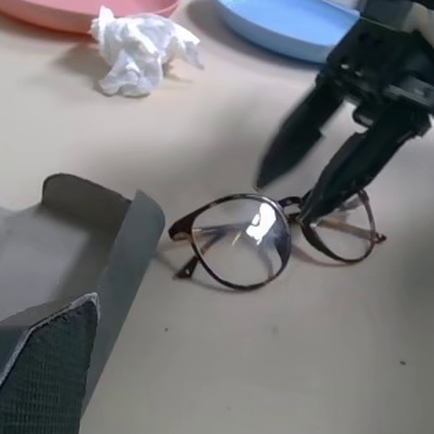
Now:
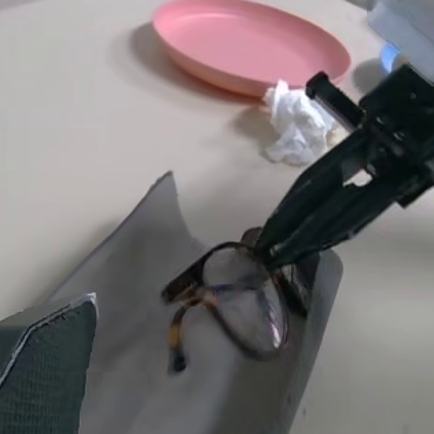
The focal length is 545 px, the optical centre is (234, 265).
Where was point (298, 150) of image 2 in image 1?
[133, 80]
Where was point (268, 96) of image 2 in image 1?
[93, 28]
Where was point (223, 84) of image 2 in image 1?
[42, 20]
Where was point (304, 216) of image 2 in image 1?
moved
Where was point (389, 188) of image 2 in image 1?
moved
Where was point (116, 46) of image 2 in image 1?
out of view
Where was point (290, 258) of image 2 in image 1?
moved
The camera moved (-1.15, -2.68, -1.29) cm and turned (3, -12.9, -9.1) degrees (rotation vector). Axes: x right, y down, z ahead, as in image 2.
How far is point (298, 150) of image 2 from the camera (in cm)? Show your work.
In image 1: (133, 80)
Lens distortion: small
Without the rotation = (133, 80) rotated by (-3, 12.9, 9.1) degrees = (284, 109)
Shift in y = 109 - 150 = -41 px
Pixels from centre = 109 - 265 = -156 px
Depth = (focal length * move down - pixels from centre * move ahead) / shift = (545 * (-2.68) - (-156) * (-1.29)) / (-41) = (-1460.6 - 201.24) / (-41) = -1661.84 / (-41) = 40.5 cm
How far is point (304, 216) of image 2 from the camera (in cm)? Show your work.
In image 1: it moved, so can't triangulate
Depth by eye ~ 24.2 cm
